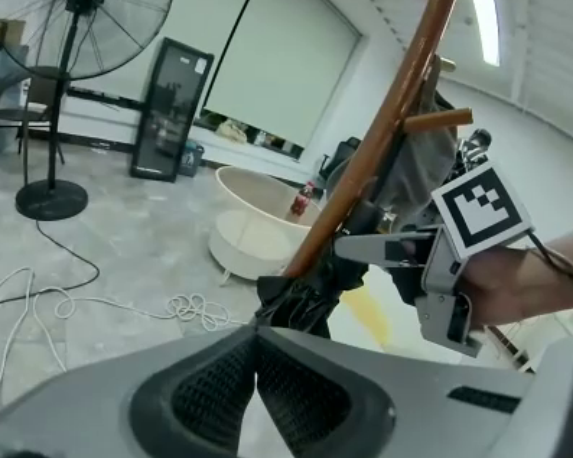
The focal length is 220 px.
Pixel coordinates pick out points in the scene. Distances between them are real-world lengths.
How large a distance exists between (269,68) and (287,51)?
0.345 metres

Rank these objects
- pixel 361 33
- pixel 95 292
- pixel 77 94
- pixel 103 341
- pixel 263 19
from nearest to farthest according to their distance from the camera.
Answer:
1. pixel 103 341
2. pixel 95 292
3. pixel 77 94
4. pixel 263 19
5. pixel 361 33

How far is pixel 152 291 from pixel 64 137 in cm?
184.3

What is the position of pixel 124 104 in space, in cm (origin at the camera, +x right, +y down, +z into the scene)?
(-156.8, -124.4, 159.2)

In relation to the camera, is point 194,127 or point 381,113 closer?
point 381,113

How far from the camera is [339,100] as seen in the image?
2870 millimetres

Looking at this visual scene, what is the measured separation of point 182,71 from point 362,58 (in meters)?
2.729

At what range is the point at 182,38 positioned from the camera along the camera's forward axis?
1.520m

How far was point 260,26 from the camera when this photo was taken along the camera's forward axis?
184.8 centimetres

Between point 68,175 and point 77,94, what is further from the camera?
point 77,94

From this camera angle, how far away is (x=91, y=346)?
46.8 cm

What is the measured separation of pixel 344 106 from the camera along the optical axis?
2986mm

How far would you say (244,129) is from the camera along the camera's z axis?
8.395 feet

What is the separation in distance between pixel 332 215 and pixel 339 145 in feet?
11.208

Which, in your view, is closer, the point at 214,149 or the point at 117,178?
the point at 117,178

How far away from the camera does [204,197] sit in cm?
168.6

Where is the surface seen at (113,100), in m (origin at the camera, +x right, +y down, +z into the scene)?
(-1.653, -1.267, 1.502)

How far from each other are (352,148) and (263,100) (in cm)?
158.1

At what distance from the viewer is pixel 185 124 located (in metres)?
1.423

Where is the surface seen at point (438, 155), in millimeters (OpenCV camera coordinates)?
(205, -95, 258)

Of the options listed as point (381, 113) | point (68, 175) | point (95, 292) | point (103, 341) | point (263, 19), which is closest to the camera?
point (381, 113)

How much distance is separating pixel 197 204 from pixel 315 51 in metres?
2.574

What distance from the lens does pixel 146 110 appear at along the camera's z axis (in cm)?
118.6
